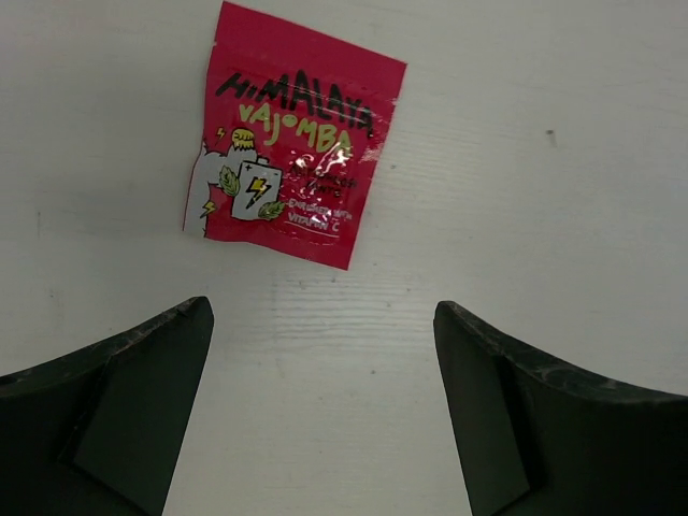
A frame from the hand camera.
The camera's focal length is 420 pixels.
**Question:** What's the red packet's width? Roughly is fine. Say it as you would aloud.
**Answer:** nine centimetres

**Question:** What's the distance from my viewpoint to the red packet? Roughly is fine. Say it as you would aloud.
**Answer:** twenty centimetres

